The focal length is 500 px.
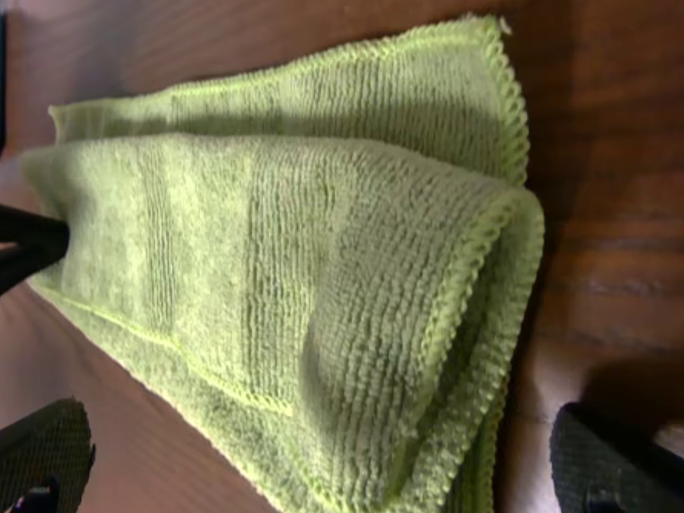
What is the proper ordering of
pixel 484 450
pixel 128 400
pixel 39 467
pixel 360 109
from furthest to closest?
pixel 128 400, pixel 360 109, pixel 484 450, pixel 39 467

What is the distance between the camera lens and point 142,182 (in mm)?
184

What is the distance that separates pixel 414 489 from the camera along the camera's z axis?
9.2 cm

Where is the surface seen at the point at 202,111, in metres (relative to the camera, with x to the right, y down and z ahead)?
(-0.053, -0.055, 0.185)

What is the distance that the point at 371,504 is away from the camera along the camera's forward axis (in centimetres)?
8.7

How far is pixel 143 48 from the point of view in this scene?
0.221m

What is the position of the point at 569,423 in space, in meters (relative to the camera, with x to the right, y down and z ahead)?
(0.041, 0.030, 0.091)

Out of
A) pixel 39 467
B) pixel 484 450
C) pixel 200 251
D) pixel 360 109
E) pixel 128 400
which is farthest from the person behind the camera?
pixel 128 400

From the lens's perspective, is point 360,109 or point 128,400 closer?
point 360,109

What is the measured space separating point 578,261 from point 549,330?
1.5 cm

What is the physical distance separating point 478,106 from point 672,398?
0.215 feet

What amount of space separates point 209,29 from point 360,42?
7.9 cm

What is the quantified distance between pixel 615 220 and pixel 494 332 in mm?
30

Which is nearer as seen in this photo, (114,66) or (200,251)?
(200,251)

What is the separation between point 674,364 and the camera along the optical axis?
86 millimetres

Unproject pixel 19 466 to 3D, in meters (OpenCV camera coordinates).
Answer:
(-0.048, 0.031, 0.071)

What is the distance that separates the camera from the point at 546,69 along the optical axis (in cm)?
10.0

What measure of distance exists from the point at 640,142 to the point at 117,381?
238 millimetres

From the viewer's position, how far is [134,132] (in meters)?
0.223

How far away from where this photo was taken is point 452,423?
9.2 centimetres

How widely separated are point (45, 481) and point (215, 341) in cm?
7.0

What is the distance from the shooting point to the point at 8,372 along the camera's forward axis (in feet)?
1.299
